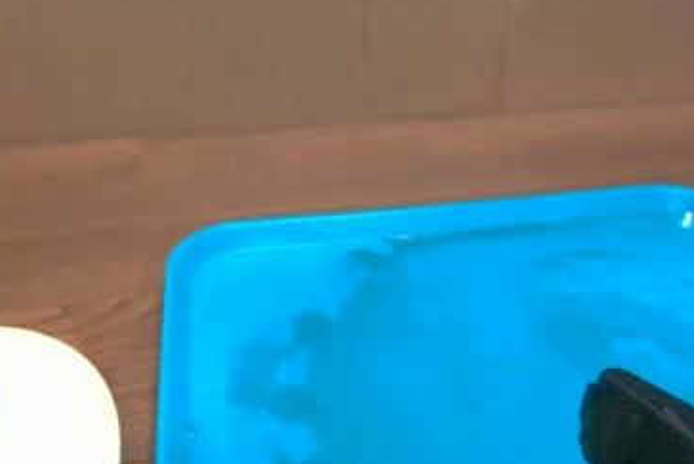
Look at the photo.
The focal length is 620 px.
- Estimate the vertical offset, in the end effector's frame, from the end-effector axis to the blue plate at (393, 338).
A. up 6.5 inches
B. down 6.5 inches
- B.
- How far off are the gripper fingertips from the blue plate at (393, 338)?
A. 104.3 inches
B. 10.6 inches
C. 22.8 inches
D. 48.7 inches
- B.
